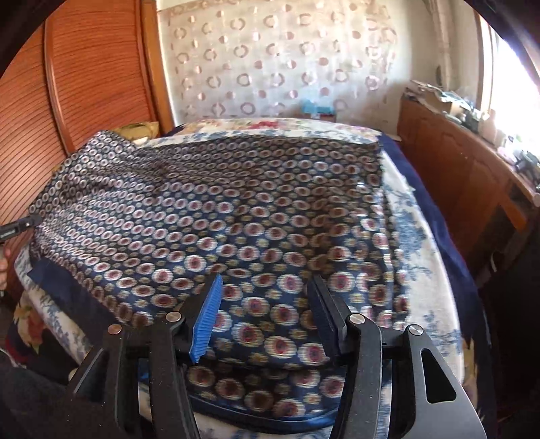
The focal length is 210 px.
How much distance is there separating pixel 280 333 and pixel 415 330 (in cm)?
8.2

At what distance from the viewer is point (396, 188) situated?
23.2 centimetres

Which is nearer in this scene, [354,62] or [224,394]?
[224,394]

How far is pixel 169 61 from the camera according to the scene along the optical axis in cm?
154.6

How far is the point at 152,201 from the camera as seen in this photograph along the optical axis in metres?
0.233

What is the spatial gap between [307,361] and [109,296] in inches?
5.87

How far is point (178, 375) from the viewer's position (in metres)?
0.048

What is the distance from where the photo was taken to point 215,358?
108 mm

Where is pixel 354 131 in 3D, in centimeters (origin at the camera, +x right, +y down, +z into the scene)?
(57.5, -58.8, 114.8)

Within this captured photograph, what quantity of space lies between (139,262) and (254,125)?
1270mm

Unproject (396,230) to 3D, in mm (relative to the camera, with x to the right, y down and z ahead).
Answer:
(129, 7, 176)

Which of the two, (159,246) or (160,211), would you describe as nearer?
(159,246)

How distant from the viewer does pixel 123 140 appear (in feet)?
1.180

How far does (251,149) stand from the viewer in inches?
11.31

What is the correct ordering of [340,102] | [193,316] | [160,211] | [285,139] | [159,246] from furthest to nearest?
1. [340,102]
2. [285,139]
3. [160,211]
4. [159,246]
5. [193,316]

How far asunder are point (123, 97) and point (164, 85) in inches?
47.90

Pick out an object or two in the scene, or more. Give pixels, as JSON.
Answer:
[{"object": "wooden cabinet", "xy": [466, 176]}]

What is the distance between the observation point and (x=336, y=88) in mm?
1580
